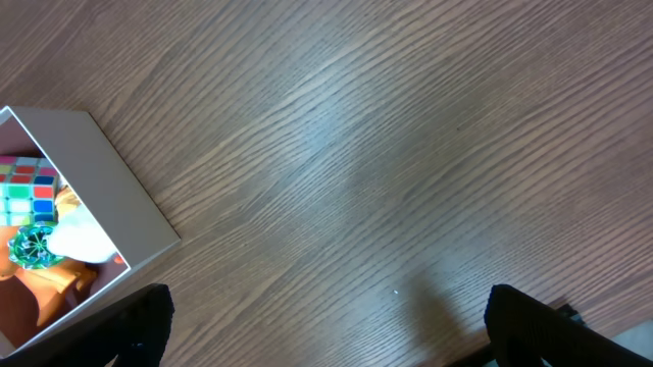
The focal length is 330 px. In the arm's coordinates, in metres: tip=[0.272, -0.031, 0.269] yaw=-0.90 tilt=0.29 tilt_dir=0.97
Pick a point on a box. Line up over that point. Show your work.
Box: at (78, 152)
Spot straight below the gripper: (346, 176)
Gap right in the picture: about -0.278 m
Gap up in the picture: about 0.026 m
Picture right, in the arm's axes = (cos(yaw), sin(yaw)) = (cos(-0.90), sin(-0.90)) = (0.622, -0.783)
Picture up, in the arm's axes = (-sin(yaw), cos(yaw)) = (0.783, 0.622)
Move = gap right * picture right + gap up * picture up = -0.278 * (0.622, -0.783) + 0.026 * (0.783, 0.622) = (-0.153, 0.234) m
New position = tip + move = (0.272, -0.031) + (-0.153, 0.234) = (0.119, 0.203) m
Length of the move = sqrt((-0.153)^2 + 0.234^2) = 0.280 m
Lined up to begin with (within 0.02 m)? 0.280 >= 0.02, so no
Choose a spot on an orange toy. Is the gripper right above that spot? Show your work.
Orange toy: at (48, 283)
Spot straight below the gripper: (346, 176)
Gap right in the picture: about -0.331 m
Gap up in the picture: about -0.123 m
Picture right, in the arm's axes = (cos(yaw), sin(yaw)) = (cos(-0.90), sin(-0.90)) = (0.622, -0.783)
Picture up, in the arm's axes = (-sin(yaw), cos(yaw)) = (0.783, 0.622)
Move = gap right * picture right + gap up * picture up = -0.331 * (0.622, -0.783) + (-0.123) * (0.783, 0.622) = (-0.302, 0.183) m
New position = tip + move = (0.272, -0.031) + (-0.302, 0.183) = (-0.030, 0.152) m
Length of the move = sqrt((-0.302)^2 + 0.183^2) = 0.353 m
Lined up (within 0.02 m)? 0.353 >= 0.02, so no
